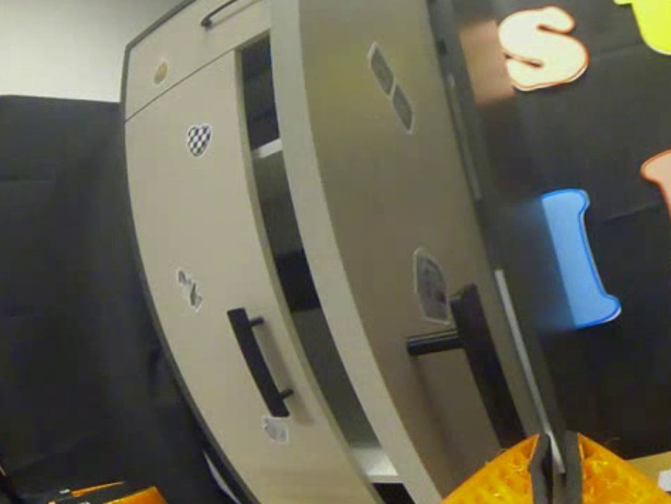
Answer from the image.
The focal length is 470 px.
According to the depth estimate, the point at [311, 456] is 53 centimetres from the camera.
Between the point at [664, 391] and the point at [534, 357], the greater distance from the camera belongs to the point at [664, 391].
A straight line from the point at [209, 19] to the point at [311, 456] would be 64 centimetres long.
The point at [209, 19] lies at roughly 55 centimetres from the camera.
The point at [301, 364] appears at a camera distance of 50 centimetres.
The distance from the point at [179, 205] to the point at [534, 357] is 48 centimetres.
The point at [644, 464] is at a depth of 66 centimetres.
